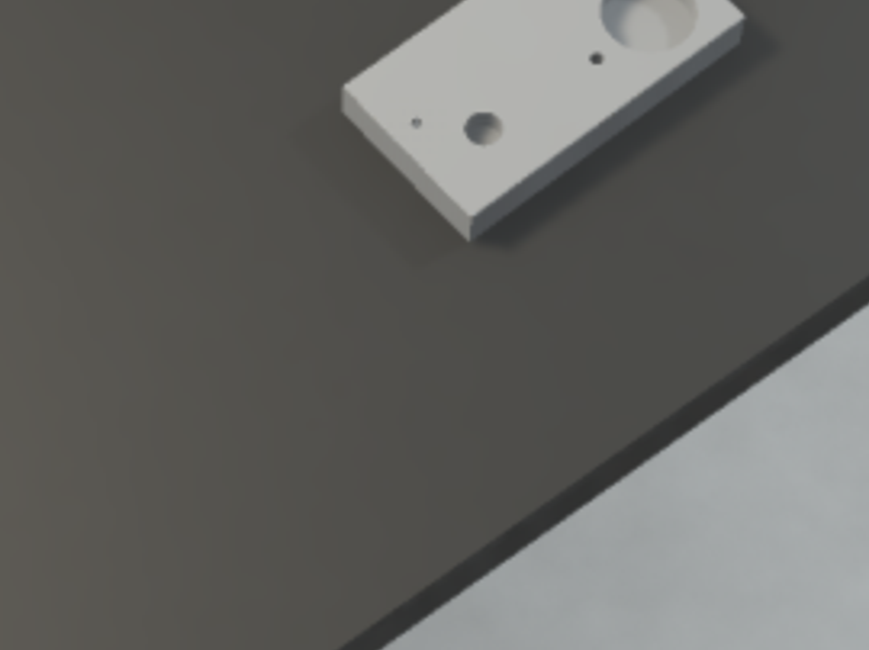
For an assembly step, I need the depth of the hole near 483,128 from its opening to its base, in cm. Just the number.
1.0
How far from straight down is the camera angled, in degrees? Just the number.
27
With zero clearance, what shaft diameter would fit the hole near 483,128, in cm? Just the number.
1.6
